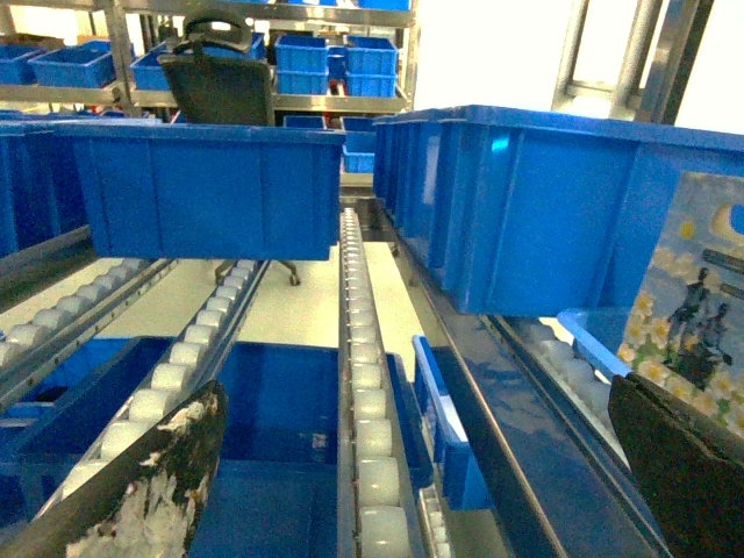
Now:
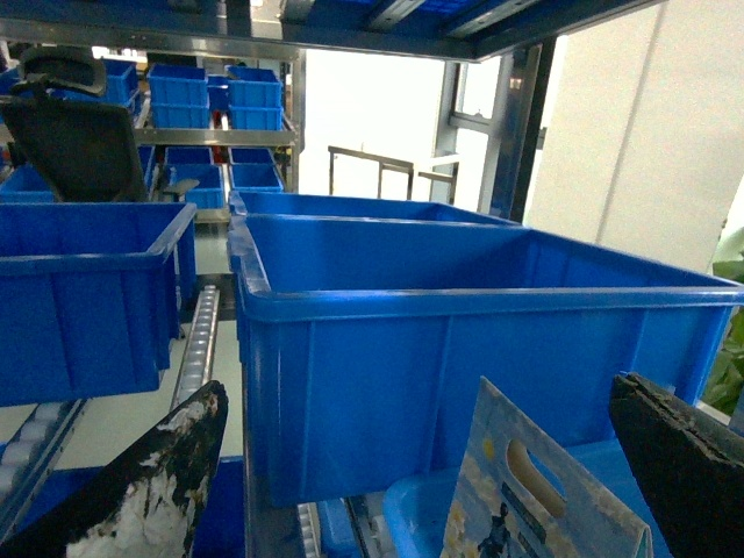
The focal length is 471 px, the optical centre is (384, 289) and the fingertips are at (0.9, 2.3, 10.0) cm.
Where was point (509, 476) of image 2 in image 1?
[713, 240]
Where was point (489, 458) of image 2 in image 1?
[688, 237]
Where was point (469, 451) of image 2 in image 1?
[661, 243]
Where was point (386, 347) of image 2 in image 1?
[578, 169]
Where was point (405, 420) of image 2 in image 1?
[583, 248]
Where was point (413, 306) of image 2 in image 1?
[609, 128]
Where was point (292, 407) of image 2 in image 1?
[490, 218]
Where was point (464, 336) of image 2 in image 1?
[647, 169]
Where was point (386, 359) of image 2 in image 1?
[576, 182]
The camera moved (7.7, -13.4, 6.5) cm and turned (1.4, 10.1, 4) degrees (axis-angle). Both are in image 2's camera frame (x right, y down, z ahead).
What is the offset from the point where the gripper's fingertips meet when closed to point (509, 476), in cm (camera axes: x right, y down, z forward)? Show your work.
In image 1: (713, 240)
Lens distortion: small
With the camera's turn undone = (713, 240) rotated by (-1.4, -10.1, -4) degrees = (598, 238)
Parallax in y = 238 − 476 = -238 px
Pixels from centre = 238 − 289 = -51 px
Depth = (focal length × move down − pixels from centre × move ahead) / parallax = (471 × (-13.4) − (-51) × 6.5) / (-238) = (-6311.4 − (-331.5)) / (-238) = -5979.9 / (-238) = 25.1 cm
Right of the camera = (x − centre x) × depth / focal length = (509 − 384) × 25.1 / 471 = 6.7 cm
Down from the camera = (y − centre y) × depth / focal length = (476 − 289) × 25.1 / 471 = 10.0 cm
From the fingertips = (right, down, depth) − fingertips = (6.7, 10.0, 25.1) − (0.9, 2.3, 10.0) = (5.8, 7.7, 15.1) cm
If I closed now, would that point be between the fingertips? no
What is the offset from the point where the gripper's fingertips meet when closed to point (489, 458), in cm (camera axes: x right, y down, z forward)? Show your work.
In image 1: (688, 237)
Lens distortion: small
With the camera's turn undone = (688, 237) rotated by (-1.4, -10.1, -4) degrees = (577, 236)
Parallax in y = 236 − 458 = -222 px
Pixels from centre = 236 − 289 = -53 px
Depth = (focal length × move down − pixels from centre × move ahead) / parallax = (471 × (-13.4) − (-53) × 6.5) / (-222) = (-6311.4 − (-344.5)) / (-222) = -5966.9 / (-222) = 26.9 cm
Right of the camera = (x − centre x) × depth / focal length = (489 − 384) × 26.9 / 471 = 6.0 cm
Down from the camera = (y − centre y) × depth / focal length = (458 − 289) × 26.9 / 471 = 9.7 cm
From the fingertips = (right, down, depth) − fingertips = (6.0, 9.7, 26.9) − (0.9, 2.3, 10.0) = (5.1, 7.4, 16.9) cm
If I closed now, would that point be between the fingertips? no
